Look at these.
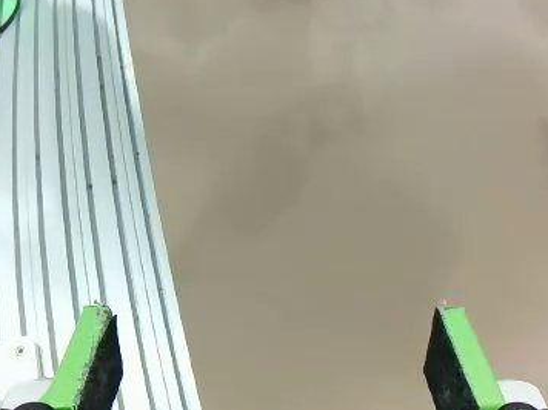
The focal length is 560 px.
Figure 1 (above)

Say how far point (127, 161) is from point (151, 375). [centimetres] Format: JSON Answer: {"answer_cm": 25.0}
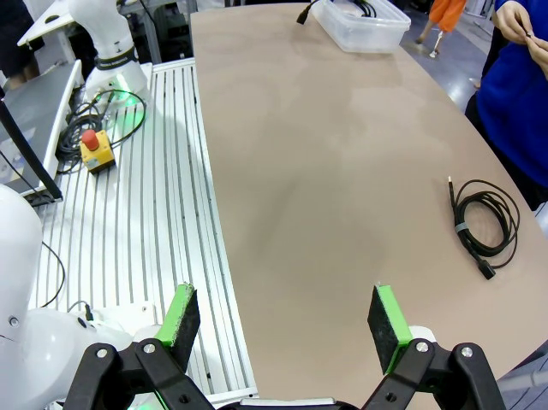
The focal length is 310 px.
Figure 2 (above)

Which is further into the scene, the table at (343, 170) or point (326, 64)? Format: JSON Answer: {"answer": "point (326, 64)"}
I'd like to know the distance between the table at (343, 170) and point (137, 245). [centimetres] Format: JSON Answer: {"answer_cm": 42.4}
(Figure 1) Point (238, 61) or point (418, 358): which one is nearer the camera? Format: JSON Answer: {"answer": "point (418, 358)"}
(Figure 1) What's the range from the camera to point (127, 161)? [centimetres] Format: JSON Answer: {"answer_cm": 63.2}
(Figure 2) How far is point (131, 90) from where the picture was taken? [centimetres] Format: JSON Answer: {"answer_cm": 81.2}
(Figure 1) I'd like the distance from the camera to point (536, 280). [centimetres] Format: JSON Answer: {"answer_cm": 42.9}
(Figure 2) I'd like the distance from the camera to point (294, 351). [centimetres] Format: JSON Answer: {"answer_cm": 35.6}
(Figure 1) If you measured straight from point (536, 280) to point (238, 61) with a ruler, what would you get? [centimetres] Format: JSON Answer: {"answer_cm": 33.9}
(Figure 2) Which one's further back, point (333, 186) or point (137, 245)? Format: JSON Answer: {"answer": "point (137, 245)"}
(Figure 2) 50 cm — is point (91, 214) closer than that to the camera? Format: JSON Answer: {"answer": false}
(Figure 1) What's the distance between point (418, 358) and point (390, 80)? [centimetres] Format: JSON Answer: {"answer_cm": 26.8}
